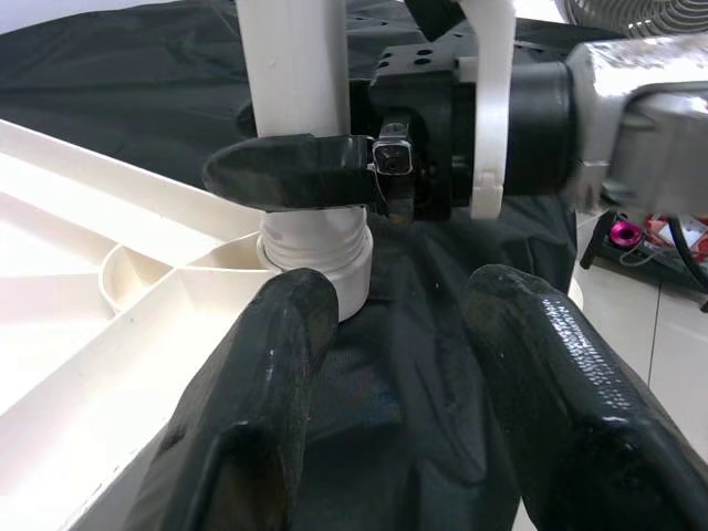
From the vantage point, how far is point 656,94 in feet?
0.458

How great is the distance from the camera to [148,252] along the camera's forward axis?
0.230 metres

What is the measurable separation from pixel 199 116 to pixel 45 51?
234 mm

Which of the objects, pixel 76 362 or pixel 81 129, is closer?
pixel 76 362

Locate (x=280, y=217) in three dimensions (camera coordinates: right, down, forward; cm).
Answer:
(-3.4, -2.0, 19.5)

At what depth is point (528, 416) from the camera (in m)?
0.070

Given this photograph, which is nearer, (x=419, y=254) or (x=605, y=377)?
(x=605, y=377)

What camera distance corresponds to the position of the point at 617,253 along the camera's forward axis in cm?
106.5

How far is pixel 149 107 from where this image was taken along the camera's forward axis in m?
0.378

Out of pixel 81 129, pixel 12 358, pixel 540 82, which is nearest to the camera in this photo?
pixel 540 82

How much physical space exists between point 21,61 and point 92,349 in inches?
17.03

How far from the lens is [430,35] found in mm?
147

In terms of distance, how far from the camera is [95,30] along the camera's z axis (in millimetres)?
488

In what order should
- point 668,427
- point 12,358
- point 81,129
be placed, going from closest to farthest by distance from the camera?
1. point 668,427
2. point 12,358
3. point 81,129

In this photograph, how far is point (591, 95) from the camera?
14.3 centimetres

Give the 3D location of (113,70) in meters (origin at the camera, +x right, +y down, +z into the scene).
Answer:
(-0.237, -0.187, 0.430)

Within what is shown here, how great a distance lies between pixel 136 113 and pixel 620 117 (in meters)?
0.362

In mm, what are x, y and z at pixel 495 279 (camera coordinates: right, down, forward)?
(26, 3, 89)

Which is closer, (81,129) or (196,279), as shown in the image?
(196,279)

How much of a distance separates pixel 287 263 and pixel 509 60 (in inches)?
4.81

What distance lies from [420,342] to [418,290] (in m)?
0.034

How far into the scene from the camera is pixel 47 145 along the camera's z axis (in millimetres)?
289

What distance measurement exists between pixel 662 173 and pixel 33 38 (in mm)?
585
